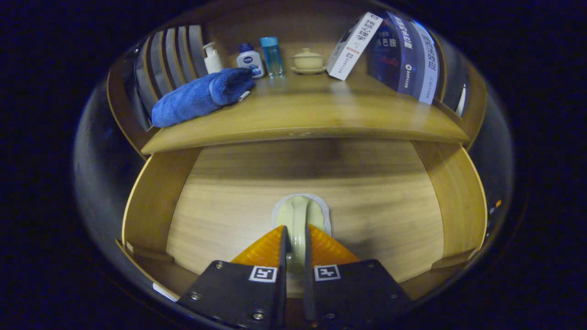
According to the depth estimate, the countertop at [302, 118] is 13.6 cm from the camera.
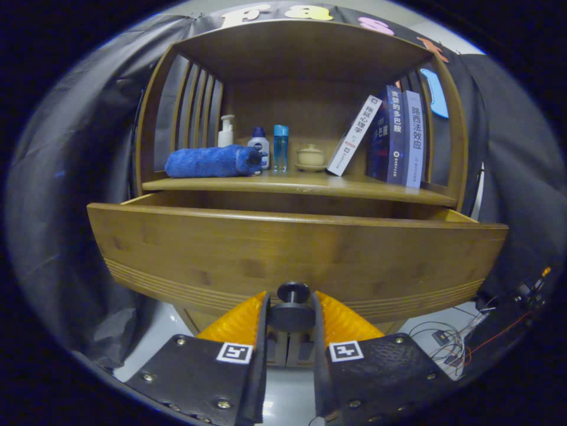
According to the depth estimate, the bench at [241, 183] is 25.3 cm from the camera.
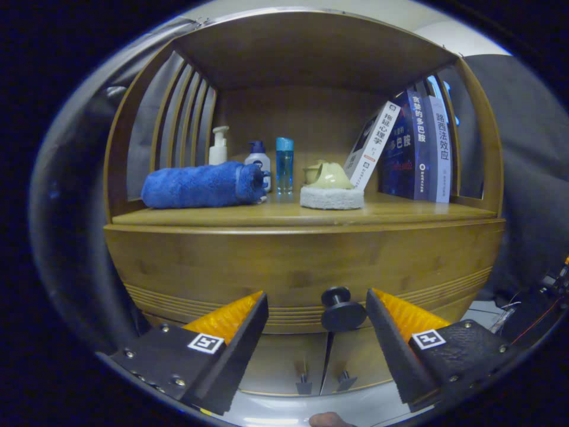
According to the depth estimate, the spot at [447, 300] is 16.6 cm from the camera.
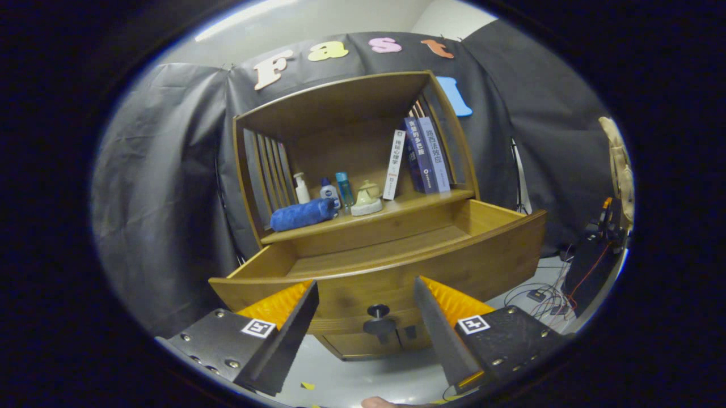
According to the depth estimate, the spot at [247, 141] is 69.8 cm from the camera.
